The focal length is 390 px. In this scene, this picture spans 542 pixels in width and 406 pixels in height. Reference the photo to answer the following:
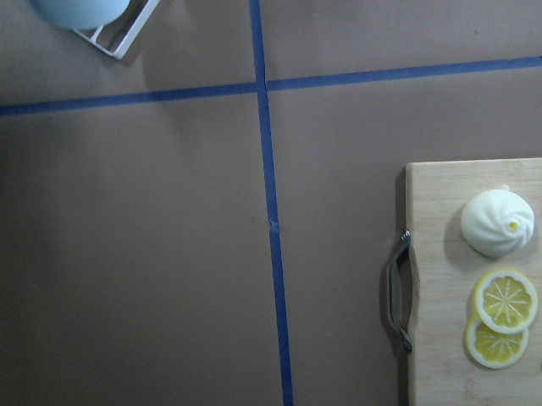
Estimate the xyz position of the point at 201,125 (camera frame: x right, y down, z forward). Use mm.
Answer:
(-67, -77, 378)

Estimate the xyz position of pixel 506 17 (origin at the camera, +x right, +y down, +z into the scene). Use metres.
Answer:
(0.222, -0.178, 0.371)

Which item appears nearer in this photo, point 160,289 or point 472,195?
point 472,195

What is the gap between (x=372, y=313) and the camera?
384mm

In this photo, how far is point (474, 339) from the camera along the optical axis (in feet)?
1.191

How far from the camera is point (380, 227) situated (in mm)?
380

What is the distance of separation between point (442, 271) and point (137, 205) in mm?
295

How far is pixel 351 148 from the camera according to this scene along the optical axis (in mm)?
378

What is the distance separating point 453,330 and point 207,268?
239 mm

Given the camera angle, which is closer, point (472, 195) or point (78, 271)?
point (472, 195)

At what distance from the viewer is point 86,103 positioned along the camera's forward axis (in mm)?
379

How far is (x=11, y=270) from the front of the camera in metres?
0.386

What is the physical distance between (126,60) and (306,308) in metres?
0.296

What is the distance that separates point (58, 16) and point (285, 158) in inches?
8.39

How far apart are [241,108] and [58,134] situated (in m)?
0.179

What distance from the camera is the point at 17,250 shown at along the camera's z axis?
0.385 metres

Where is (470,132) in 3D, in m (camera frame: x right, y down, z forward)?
(0.190, -0.070, 0.376)

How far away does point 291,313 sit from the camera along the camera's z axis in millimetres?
385

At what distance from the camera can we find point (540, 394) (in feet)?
1.208

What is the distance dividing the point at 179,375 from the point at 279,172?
8.76 inches
